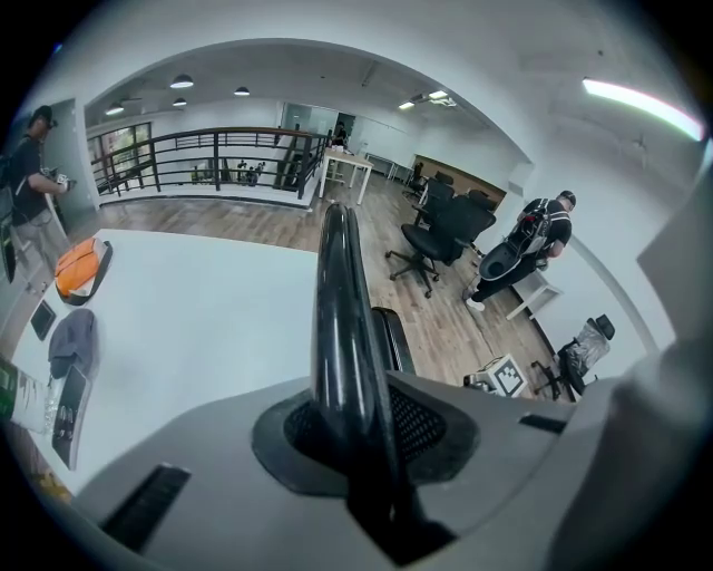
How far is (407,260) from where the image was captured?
1.845 m

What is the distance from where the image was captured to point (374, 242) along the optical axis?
7.038ft

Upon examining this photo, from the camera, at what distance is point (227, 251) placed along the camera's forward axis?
33.6cm

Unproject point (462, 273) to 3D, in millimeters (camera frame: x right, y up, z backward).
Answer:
(1615, 227, -2347)

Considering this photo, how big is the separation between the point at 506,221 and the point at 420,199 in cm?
302.5

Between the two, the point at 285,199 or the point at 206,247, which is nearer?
the point at 206,247

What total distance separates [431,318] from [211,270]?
5.219 feet

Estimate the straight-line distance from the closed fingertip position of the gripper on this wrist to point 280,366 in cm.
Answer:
18.1

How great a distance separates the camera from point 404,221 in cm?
312.7

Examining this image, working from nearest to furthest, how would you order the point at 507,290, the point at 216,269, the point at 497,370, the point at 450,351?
the point at 497,370, the point at 216,269, the point at 450,351, the point at 507,290

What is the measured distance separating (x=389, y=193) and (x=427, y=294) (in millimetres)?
4089

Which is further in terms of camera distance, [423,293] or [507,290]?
[507,290]

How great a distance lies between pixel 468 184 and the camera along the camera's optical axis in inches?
145.68

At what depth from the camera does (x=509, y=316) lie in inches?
72.50

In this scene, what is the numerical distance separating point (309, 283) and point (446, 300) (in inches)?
69.76

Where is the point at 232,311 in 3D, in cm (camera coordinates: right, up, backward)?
(-22.4, -4.1, -25.6)

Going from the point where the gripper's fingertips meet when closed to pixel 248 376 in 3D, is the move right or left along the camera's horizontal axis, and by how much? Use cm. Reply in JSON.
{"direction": "left", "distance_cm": 16.6}

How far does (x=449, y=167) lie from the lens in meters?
4.322

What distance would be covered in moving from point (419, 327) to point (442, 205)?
5.345 ft

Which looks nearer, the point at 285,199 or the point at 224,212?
the point at 224,212

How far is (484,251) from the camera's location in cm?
329.5

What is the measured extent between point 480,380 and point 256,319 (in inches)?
16.34

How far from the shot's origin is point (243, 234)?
156.2cm

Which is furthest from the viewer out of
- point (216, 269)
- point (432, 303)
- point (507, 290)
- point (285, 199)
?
point (507, 290)

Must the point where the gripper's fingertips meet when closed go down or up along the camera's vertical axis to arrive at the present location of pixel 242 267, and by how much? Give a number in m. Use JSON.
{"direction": "up", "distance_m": 0.100}

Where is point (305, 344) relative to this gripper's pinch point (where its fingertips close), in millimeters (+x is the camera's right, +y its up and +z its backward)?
(-93, -37, -148)

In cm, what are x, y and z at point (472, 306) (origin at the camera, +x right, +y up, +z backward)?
(139.3, -21.5, -180.7)
